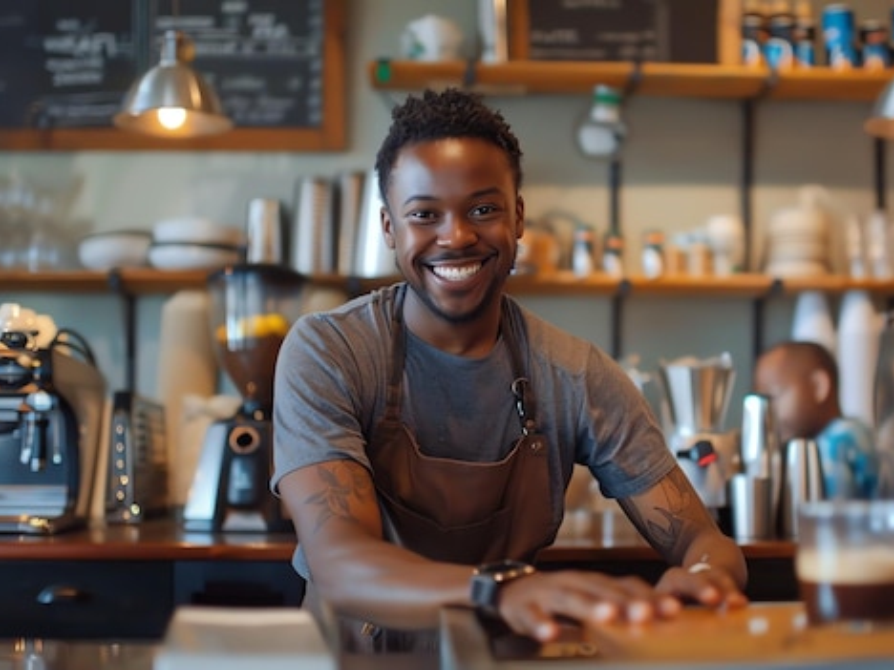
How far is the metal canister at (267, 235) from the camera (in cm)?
358.8
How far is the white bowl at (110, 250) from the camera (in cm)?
353.1
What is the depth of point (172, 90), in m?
3.186
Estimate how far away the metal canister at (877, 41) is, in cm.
369.3
